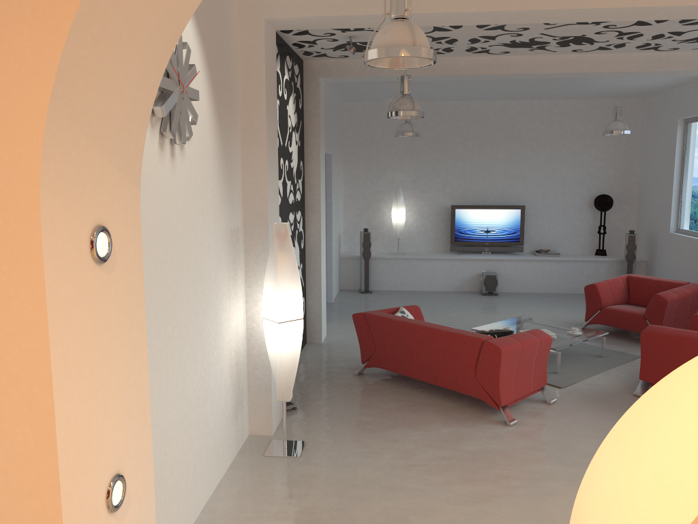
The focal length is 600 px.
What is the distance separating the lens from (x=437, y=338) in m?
5.54

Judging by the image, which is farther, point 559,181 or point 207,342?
point 559,181

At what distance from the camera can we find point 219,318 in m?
4.20

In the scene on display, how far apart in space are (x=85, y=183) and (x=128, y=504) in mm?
945

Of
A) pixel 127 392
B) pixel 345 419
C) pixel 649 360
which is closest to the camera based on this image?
pixel 127 392

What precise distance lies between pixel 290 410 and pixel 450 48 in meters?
4.17

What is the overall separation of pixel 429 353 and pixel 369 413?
79cm

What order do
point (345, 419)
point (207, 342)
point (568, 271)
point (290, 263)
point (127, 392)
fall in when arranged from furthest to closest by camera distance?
1. point (568, 271)
2. point (345, 419)
3. point (290, 263)
4. point (207, 342)
5. point (127, 392)

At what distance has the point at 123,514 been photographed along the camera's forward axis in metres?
1.75

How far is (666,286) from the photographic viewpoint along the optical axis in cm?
800

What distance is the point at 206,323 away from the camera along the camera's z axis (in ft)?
12.9

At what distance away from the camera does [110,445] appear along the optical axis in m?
1.66

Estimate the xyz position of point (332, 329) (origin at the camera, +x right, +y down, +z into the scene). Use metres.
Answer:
(-0.23, 0.95, 8.43)

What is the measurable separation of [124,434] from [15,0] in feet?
3.77

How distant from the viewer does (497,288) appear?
1080 centimetres

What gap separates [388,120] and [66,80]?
10.5m

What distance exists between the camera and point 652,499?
4.72 feet

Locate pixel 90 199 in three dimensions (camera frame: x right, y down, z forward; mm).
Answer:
(-659, -159, 1539)

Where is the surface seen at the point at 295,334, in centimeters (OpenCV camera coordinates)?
(-40, 55, 457)

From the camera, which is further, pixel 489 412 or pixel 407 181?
pixel 407 181

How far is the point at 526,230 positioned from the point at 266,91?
26.2 ft

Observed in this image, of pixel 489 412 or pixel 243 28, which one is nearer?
pixel 243 28

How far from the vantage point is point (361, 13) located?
4459mm
